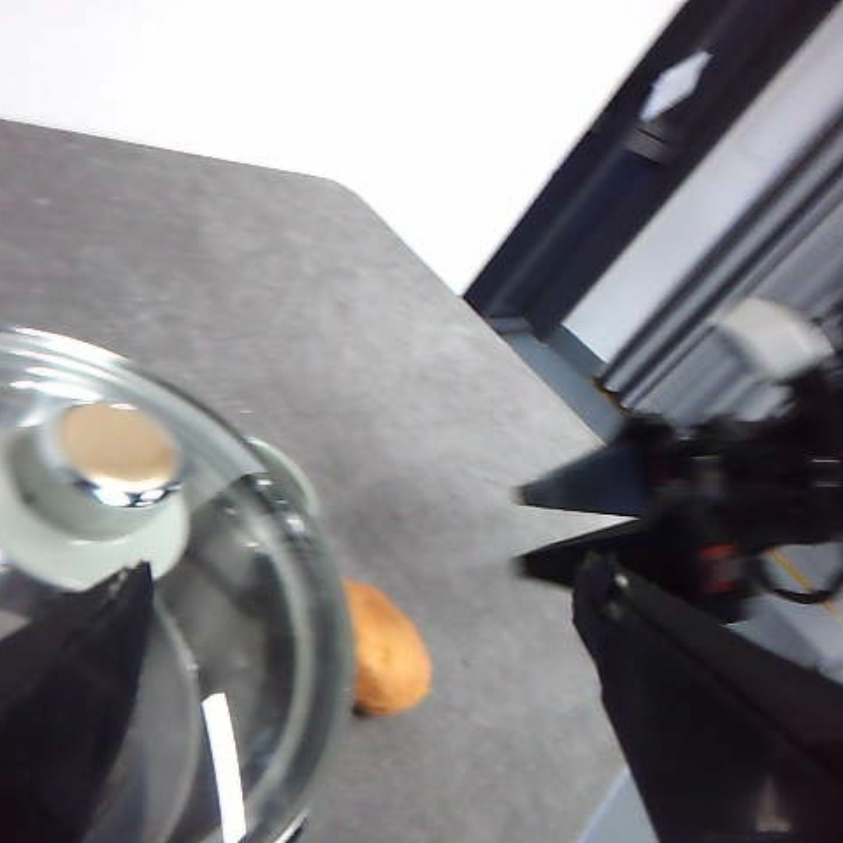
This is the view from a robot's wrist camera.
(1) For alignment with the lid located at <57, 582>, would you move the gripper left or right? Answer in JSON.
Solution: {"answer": "left"}
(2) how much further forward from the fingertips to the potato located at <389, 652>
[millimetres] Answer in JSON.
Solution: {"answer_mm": 288}
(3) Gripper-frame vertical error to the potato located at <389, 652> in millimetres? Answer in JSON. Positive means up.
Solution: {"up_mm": -227}
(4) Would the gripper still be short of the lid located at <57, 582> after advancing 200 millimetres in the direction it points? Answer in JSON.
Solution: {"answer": false}
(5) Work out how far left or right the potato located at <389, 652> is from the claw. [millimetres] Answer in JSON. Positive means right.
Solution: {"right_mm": 14}
